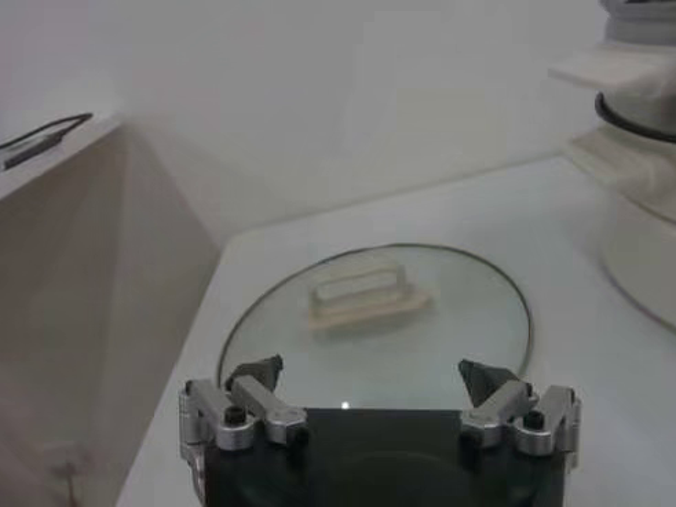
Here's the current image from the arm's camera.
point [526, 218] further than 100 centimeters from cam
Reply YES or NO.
NO
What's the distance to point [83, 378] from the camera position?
79.2 centimeters
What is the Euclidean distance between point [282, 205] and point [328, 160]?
9.4 centimeters
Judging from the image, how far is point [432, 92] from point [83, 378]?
73.3 centimeters
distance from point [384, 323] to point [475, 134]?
33.1 centimeters
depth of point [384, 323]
40.6 centimeters
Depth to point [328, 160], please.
62.0 centimeters
